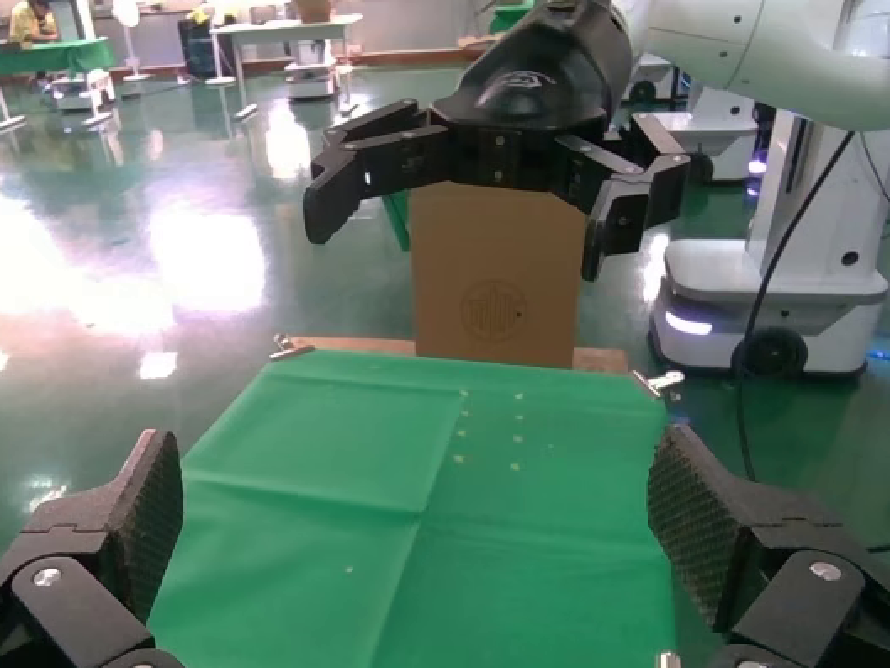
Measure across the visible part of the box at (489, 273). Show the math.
Physical size ~ 36.4 cm
Edges: (413, 267), (581, 282)
Size in the image = sqrt((581 - 413)**2 + (282 - 267)**2) = 169 px
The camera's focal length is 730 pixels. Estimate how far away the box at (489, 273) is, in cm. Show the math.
Distance = focal length * physical size / size in the image = 730 * 36.4 / 169 = 157.2 cm
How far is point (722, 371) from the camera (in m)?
2.15
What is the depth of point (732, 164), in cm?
377.8
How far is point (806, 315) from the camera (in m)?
2.02
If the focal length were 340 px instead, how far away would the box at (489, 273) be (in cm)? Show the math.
Distance = focal length * physical size / size in the image = 340 * 36.4 / 169 = 73.2 cm
